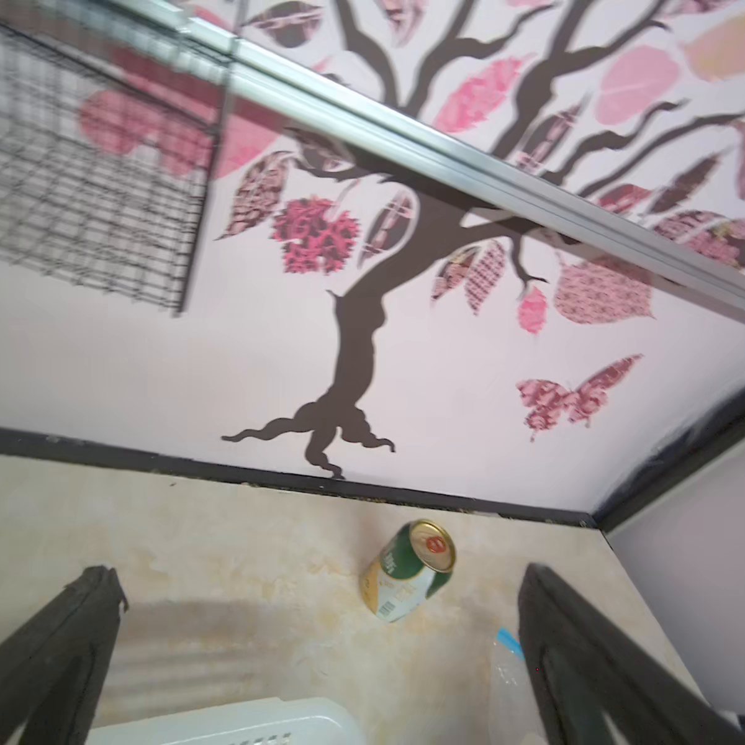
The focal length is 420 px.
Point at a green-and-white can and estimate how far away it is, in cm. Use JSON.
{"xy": [408, 572], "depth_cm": 42.2}
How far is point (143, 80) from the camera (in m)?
0.29
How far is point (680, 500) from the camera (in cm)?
69.9
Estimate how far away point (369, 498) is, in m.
0.62
